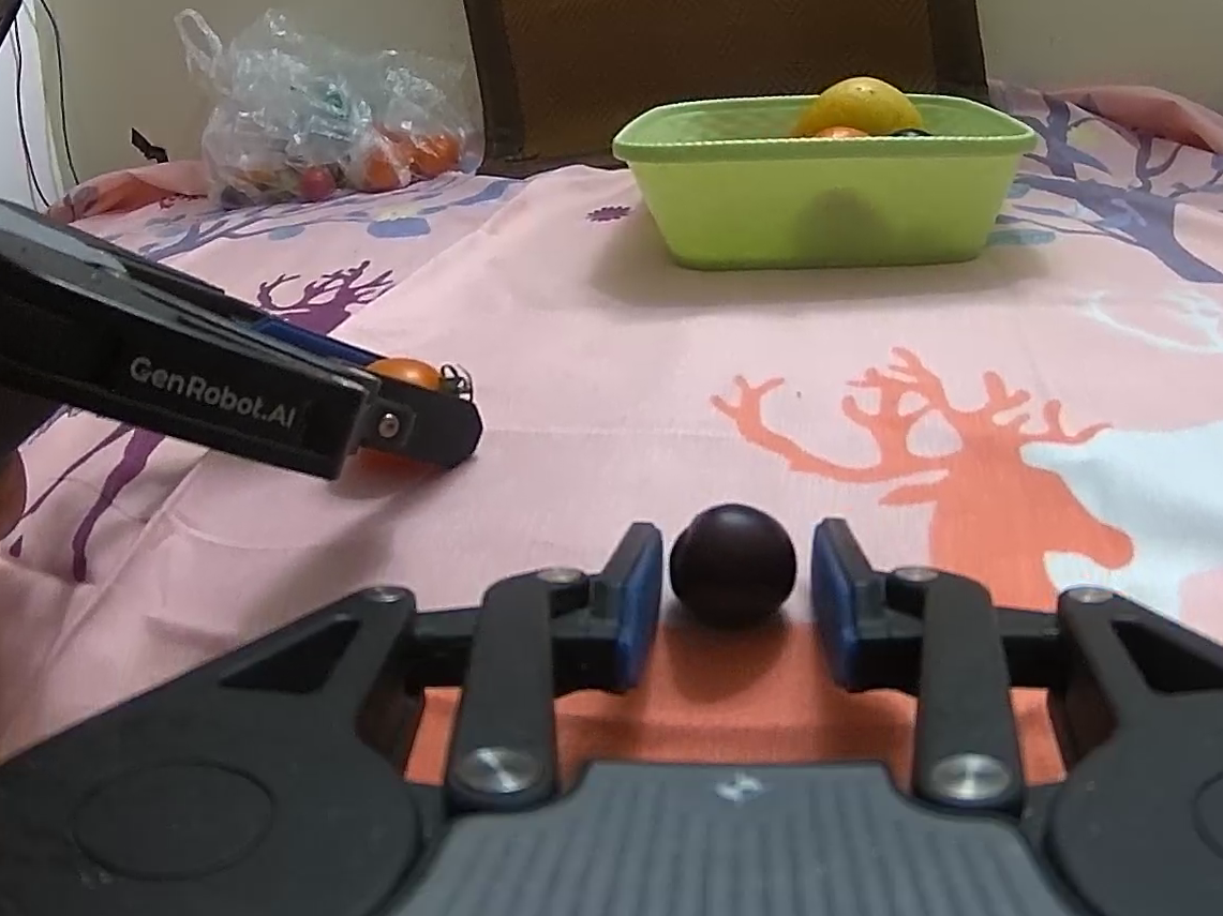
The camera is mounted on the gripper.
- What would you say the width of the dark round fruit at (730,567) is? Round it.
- Something like 2 centimetres.
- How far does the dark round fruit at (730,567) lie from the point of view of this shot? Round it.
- Estimated at 13 centimetres.
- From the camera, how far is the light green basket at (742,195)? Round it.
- I'd estimate 30 centimetres.
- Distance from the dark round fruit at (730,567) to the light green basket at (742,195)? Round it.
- I'd say 19 centimetres.
